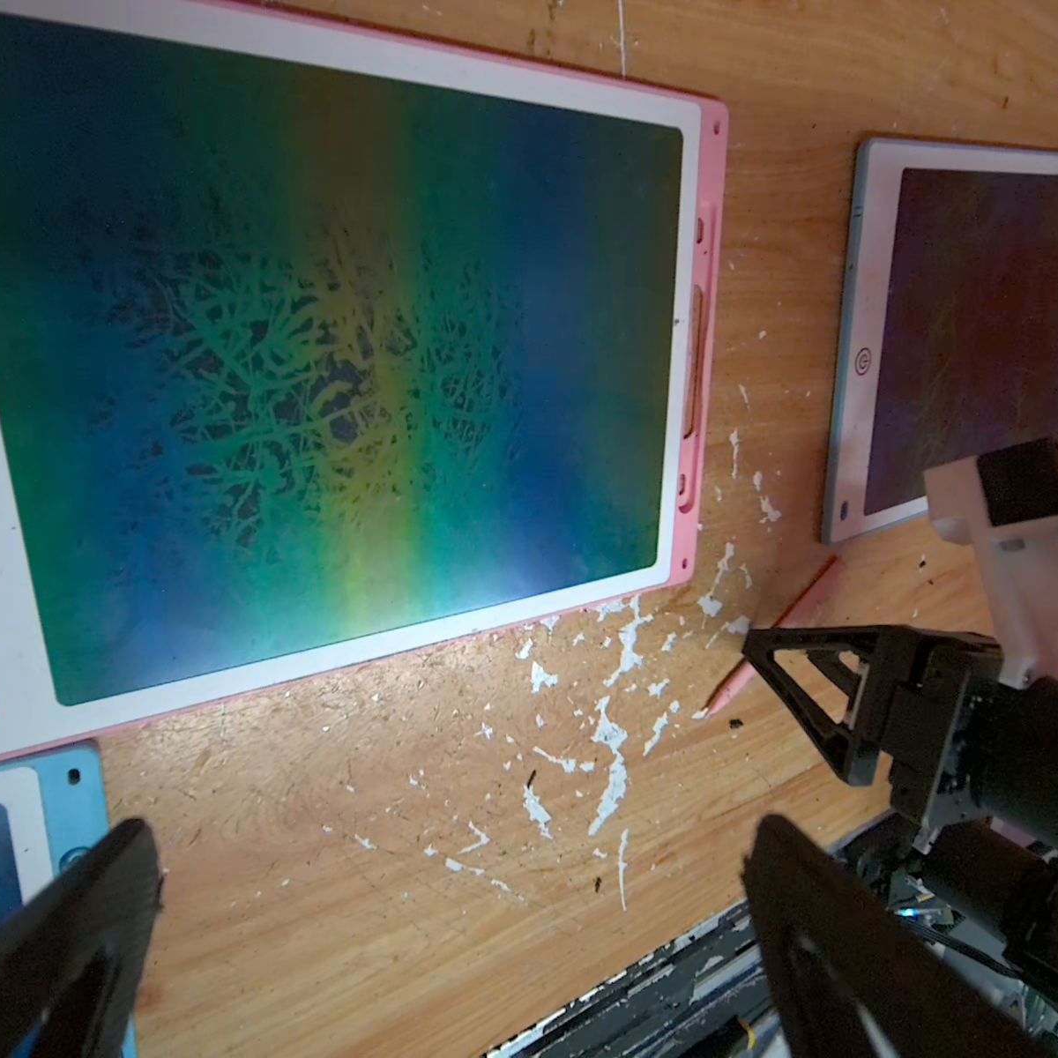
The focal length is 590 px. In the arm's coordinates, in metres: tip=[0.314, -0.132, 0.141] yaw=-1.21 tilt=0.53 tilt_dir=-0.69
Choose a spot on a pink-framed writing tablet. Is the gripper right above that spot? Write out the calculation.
Pink-framed writing tablet: at (294, 349)
Where the gripper would land: (289, 605)
Offset right in the image ≈ 0.006 m
Offset up in the image ≈ 0.078 m
Image right, in the arm's axes = (cos(yaw), sin(yaw)) = (cos(-1.21), sin(-1.21)) = (0.353, -0.936)
Image up, in the arm's axes = (-sin(yaw), cos(yaw)) = (0.936, 0.353)
Move = offset right · image right + offset up · image up = 0.006 · (0.353, -0.936) + 0.078 · (0.936, 0.353) = (0.075, 0.022) m
Target = tip + move = (0.314, -0.132) + (0.075, 0.022) = (0.389, -0.110) m
Length of the move = √(0.075² + 0.022²) = 0.078 m
Lined up (within 0.02 m)? 0.078 ≥ 0.02, so no
